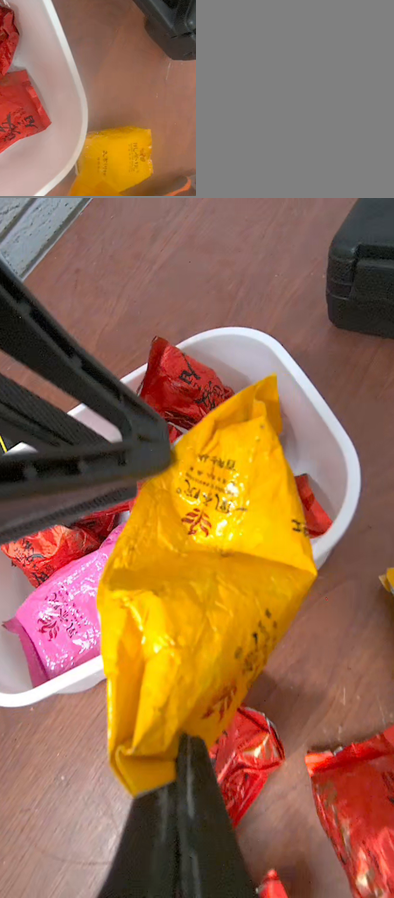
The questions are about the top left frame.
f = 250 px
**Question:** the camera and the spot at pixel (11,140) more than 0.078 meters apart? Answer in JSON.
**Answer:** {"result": true}

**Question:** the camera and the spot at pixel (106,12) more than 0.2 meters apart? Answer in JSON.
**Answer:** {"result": true}

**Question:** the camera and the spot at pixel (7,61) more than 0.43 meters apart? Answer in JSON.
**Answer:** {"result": false}

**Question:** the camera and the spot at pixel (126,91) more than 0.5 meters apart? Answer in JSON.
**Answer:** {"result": false}

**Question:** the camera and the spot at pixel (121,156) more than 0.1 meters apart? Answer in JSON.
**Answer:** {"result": true}

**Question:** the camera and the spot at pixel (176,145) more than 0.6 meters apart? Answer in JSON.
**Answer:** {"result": false}

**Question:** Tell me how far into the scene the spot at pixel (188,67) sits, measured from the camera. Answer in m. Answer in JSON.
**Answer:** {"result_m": 0.397}

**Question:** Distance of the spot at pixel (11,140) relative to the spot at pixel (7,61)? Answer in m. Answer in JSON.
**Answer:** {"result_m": 0.056}

